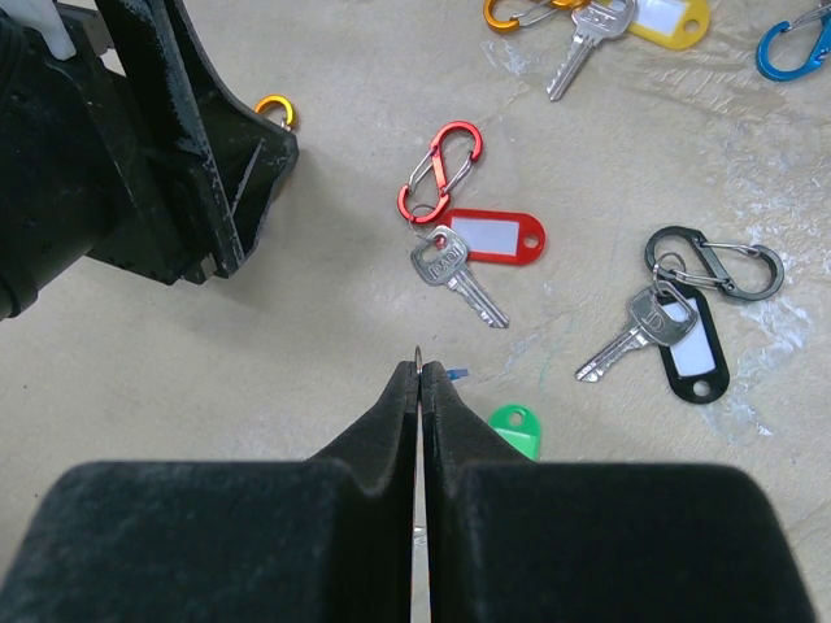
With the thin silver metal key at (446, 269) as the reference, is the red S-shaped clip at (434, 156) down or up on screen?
up

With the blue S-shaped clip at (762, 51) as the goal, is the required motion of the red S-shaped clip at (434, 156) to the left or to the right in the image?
right

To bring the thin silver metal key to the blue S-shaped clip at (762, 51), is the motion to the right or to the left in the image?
right

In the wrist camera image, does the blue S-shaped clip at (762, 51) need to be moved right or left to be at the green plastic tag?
left

